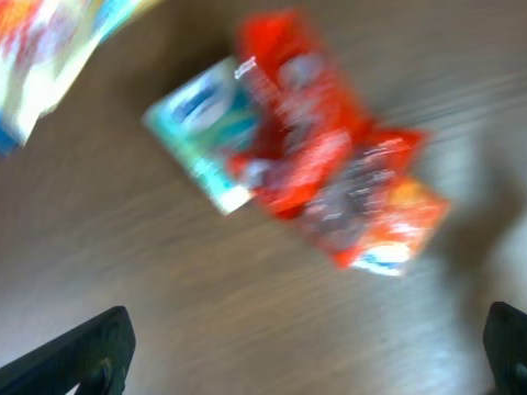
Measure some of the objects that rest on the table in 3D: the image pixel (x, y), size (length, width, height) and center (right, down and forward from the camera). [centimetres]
1. red plastic wrapper: [313, 123]; [8.6, 8.4, 7.6]; [1.2, -5.2, 19.9] cm

